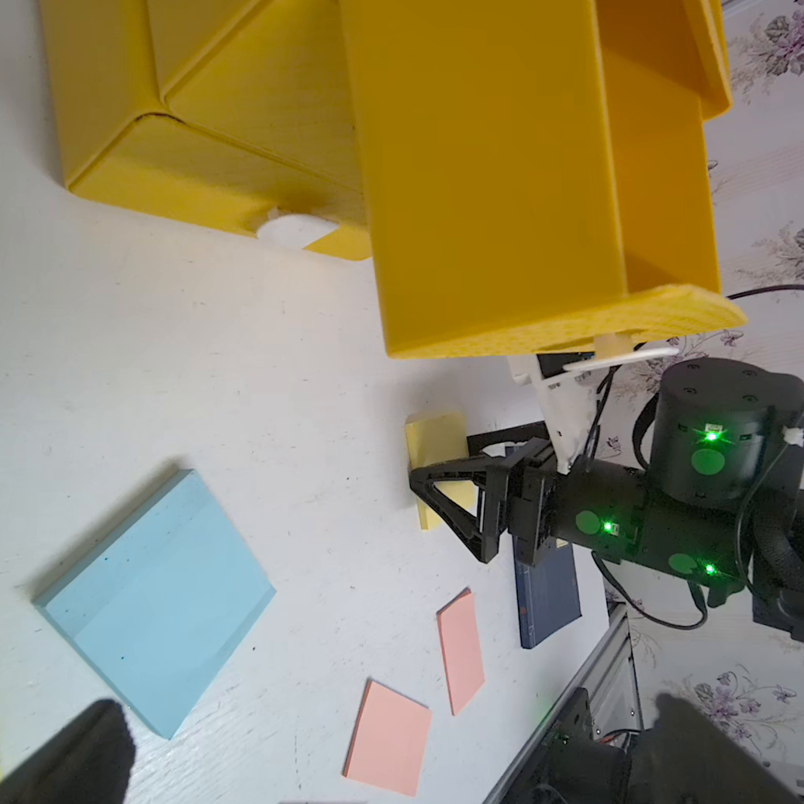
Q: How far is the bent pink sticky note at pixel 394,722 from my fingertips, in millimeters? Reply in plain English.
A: The gap between the jaw tips and the bent pink sticky note at pixel 394,722 is about 288 millimeters.
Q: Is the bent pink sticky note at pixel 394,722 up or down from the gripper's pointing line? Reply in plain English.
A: For pointing at the bent pink sticky note at pixel 394,722, the required vertical shift in the gripper's own frame is down.
